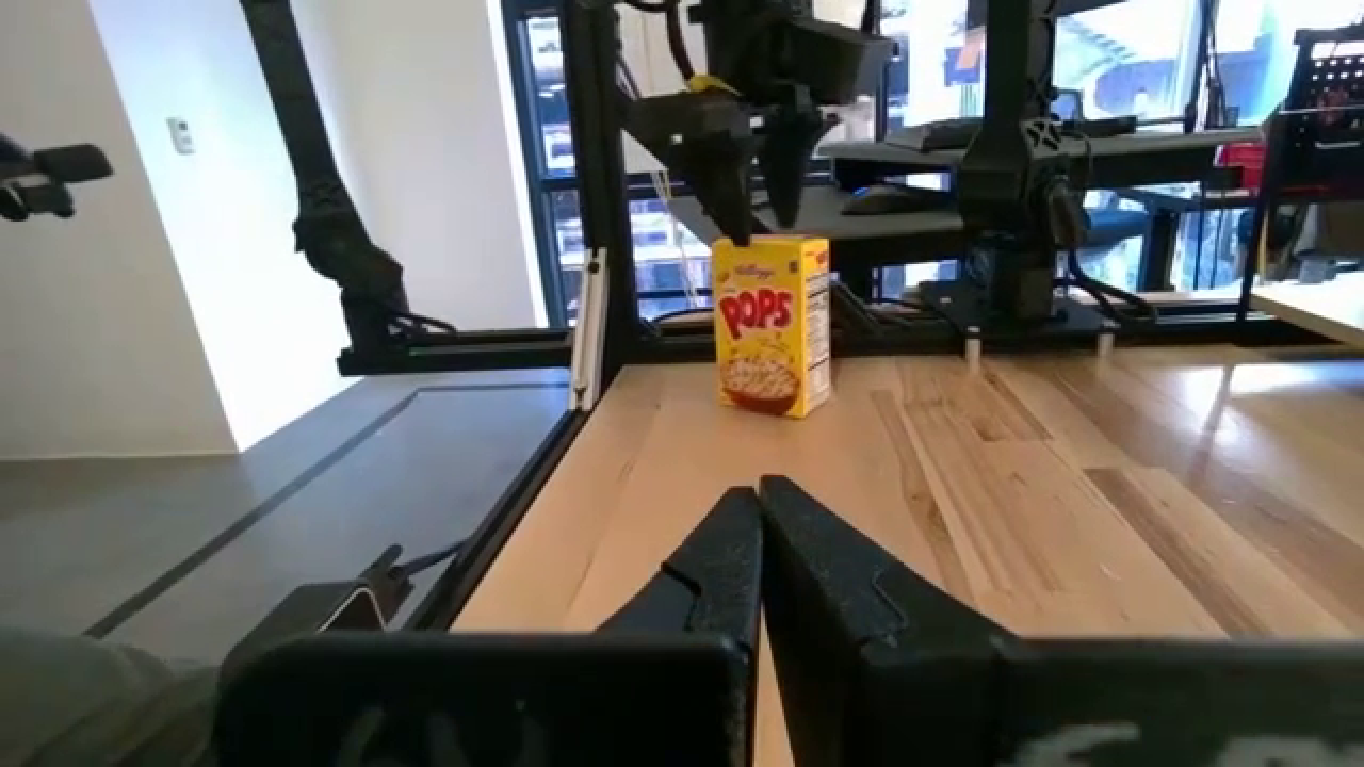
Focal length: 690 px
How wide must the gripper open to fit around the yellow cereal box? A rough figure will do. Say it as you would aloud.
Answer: eight centimetres
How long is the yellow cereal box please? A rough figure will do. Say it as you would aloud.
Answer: thirteen centimetres
